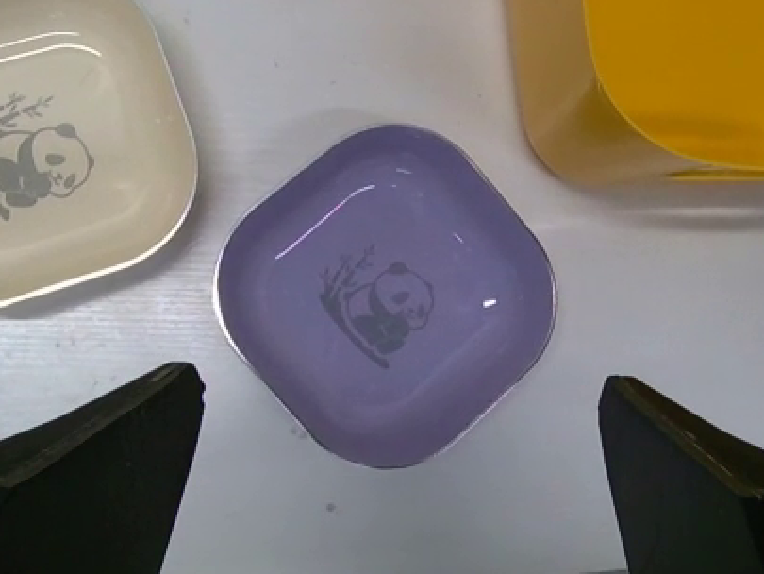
Question: i wonder if the lilac plate seen at <385, 289> is wider than 0.06 meters
Answer: Yes.

Question: Quick one: depth of the cream plate seen at <8, 144>? A rough figure will do.
Answer: 0.35 meters.

Question: i need the depth for the orange-yellow plastic bin
A rough figure will do.
Answer: 0.44 meters.

Question: What depth would a depth sensor at the camera report for the lilac plate seen at <385, 289>? A rough figure will do.
Answer: 0.38 meters.

